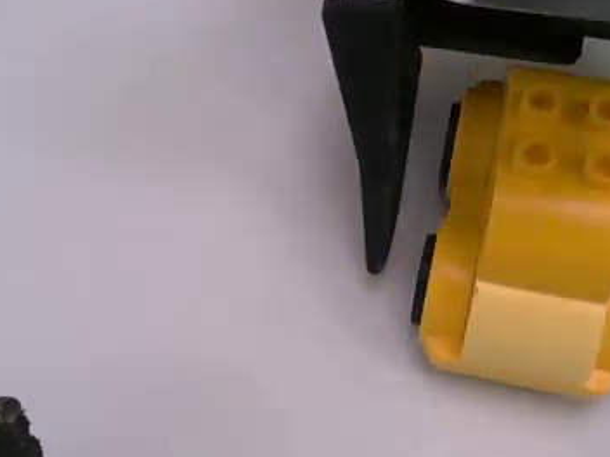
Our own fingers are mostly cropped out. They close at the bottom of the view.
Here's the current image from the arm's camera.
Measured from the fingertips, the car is 8.3 centimeters away.
